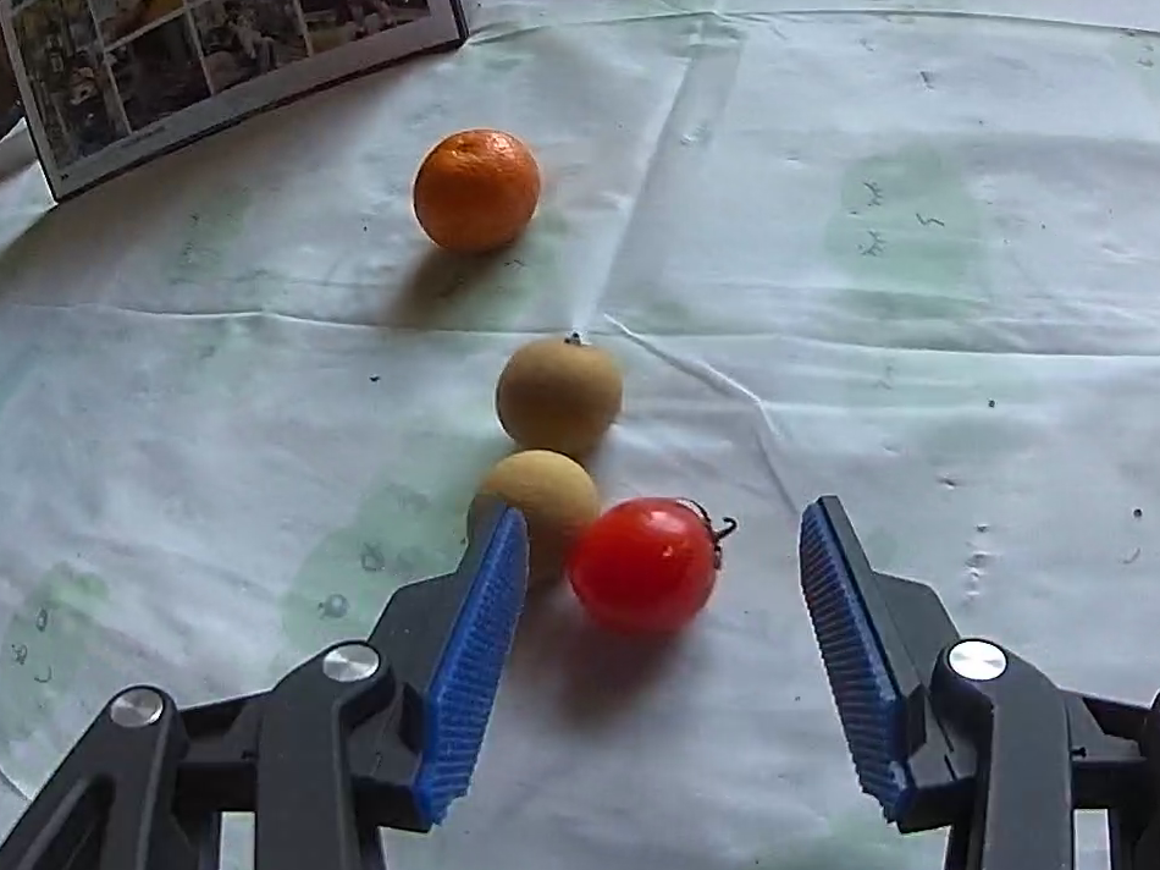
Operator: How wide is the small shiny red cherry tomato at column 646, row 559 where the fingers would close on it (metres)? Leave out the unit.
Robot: 0.026
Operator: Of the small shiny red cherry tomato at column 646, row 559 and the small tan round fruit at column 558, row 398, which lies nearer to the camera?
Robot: small shiny red cherry tomato
